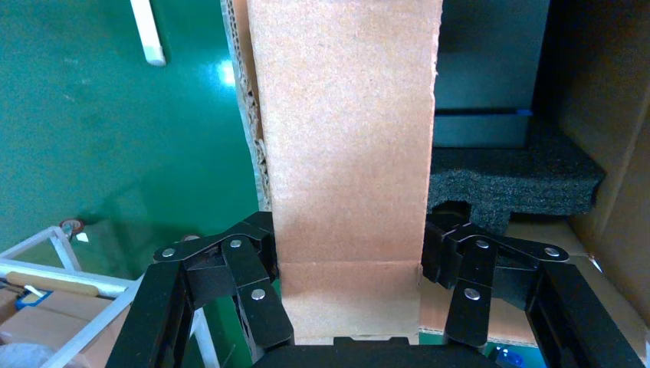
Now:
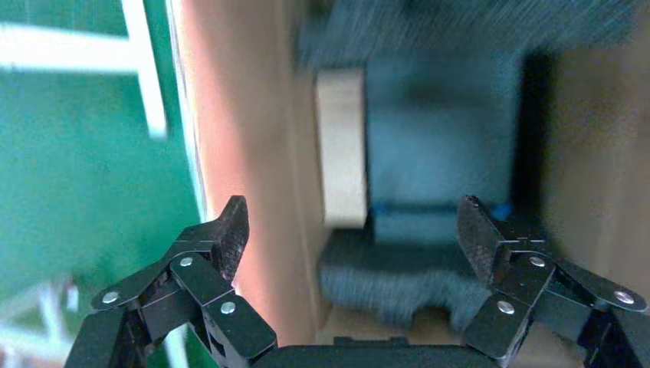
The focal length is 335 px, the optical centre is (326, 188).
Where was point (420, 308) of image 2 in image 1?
[441, 202]
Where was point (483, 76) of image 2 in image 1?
out of view
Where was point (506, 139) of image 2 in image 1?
[538, 36]
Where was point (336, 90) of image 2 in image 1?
out of view
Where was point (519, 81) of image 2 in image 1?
out of view
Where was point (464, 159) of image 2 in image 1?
[492, 58]
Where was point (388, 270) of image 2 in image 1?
hidden
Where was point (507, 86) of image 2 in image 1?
out of view
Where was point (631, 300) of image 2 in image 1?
on the gripper
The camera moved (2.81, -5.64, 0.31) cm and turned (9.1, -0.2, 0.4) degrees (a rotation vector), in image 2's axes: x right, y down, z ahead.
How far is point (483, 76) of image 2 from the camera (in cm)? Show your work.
Same point in image 1: out of view, so can't triangulate
Depth ≈ 37.6 cm
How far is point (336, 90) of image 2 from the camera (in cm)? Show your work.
Same point in image 1: out of view, so can't triangulate
Depth ≈ 38.5 cm
